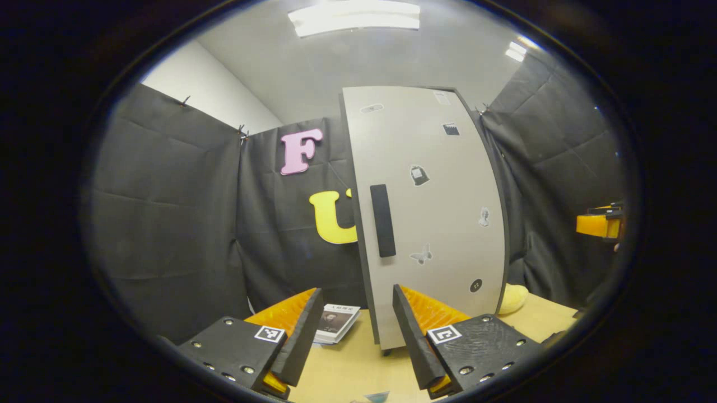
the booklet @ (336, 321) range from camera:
55.4 cm
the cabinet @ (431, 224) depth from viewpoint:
38.1 cm
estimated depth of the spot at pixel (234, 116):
136.7 cm
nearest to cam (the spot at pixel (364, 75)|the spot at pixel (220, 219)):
The spot at pixel (220, 219)
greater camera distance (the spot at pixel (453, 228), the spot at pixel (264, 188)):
The spot at pixel (264, 188)
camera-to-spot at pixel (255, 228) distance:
95.8 cm
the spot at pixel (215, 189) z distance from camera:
83.8 cm
